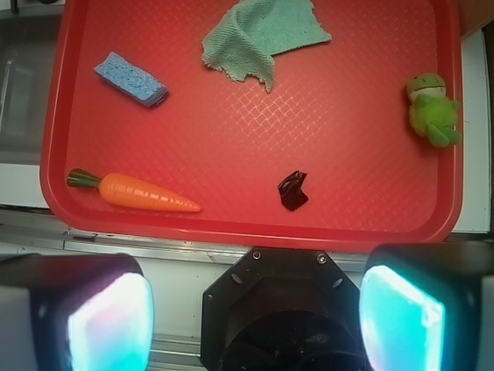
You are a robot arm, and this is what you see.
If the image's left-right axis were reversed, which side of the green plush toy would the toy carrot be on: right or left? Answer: Right.
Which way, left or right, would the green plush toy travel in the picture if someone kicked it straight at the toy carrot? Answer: Left.
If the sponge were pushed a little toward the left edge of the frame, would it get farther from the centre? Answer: Yes.
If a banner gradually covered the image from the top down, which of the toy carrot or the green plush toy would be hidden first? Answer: The green plush toy.
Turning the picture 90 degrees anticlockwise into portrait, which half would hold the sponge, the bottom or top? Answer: Bottom.
